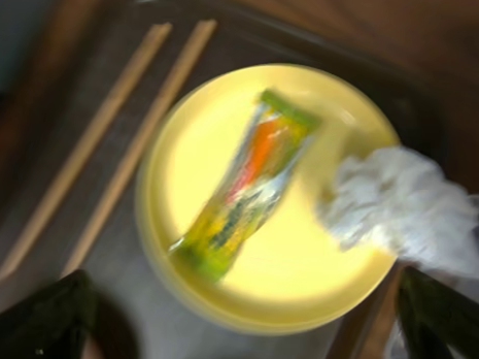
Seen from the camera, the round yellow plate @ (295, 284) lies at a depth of 0.24 m.
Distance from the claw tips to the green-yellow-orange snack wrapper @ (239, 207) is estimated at 0.14 m.
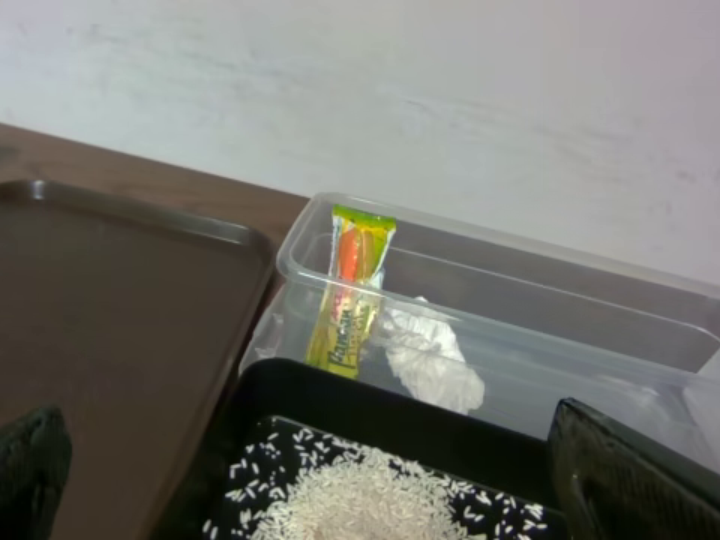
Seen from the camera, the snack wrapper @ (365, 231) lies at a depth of 0.35 m.
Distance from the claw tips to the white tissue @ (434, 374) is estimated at 0.25 m.
